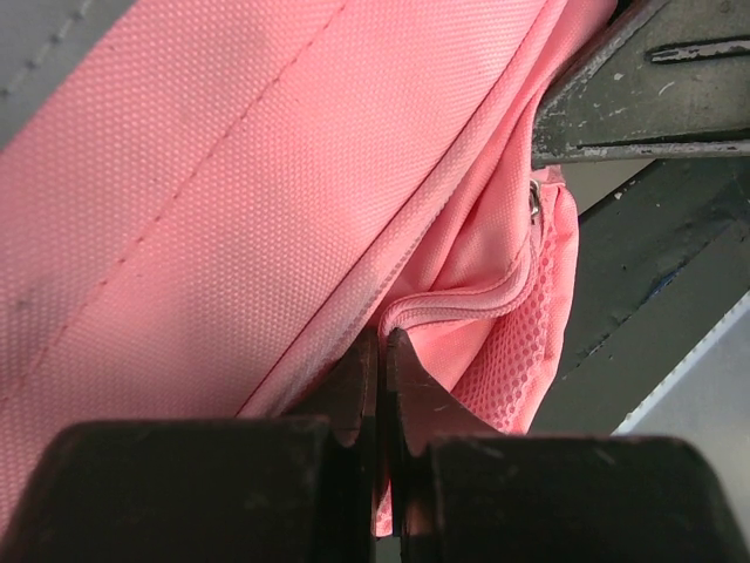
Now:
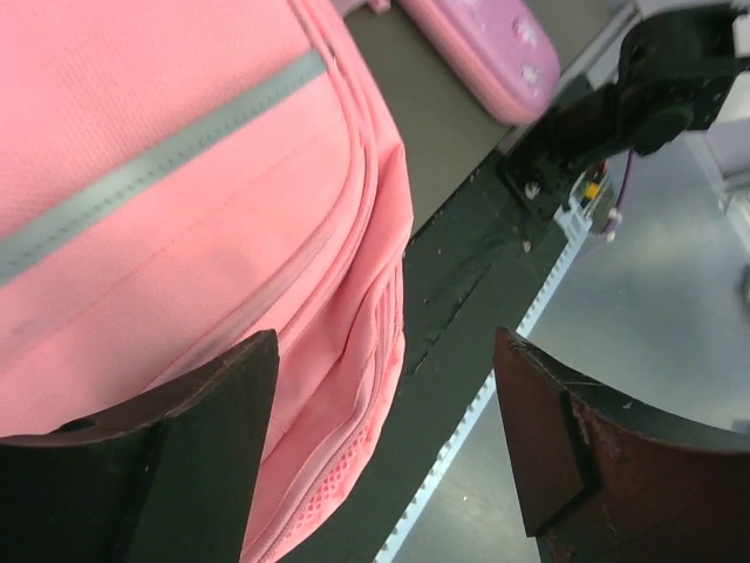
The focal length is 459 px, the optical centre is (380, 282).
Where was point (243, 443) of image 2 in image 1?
on the gripper
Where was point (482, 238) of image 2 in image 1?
[709, 203]
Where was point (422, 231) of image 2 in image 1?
[646, 171]
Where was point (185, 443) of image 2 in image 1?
on the gripper
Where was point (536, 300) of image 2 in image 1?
[737, 303]
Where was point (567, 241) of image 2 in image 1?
out of view
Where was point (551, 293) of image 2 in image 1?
out of view
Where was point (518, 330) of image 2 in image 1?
[707, 335]
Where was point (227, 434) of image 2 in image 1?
on the gripper
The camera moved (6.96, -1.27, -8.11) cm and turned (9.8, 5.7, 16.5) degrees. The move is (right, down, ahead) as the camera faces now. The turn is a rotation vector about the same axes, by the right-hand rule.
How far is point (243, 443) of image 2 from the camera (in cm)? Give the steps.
In image 1: it moves with the camera, so can't triangulate
Estimated depth ≈ 11.3 cm
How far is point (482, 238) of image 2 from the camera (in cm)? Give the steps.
In image 1: (709, 203)
Lens distortion: small
Corrected for the turn = (709, 203) rotated by (-9.8, -5.7, -16.5) degrees = (615, 208)
Shift in x = 615 − 482 = 133 px
Pixels from centre = 615 − 380 = 235 px
Depth = (focal length × move right − pixels from centre × move ahead) / shift = (459 × 6.96 − 235 × (-8.11)) / 133 = (3194.64 − (-1905.85)) / 133 = 5100.49 / 133 = 38.3 cm
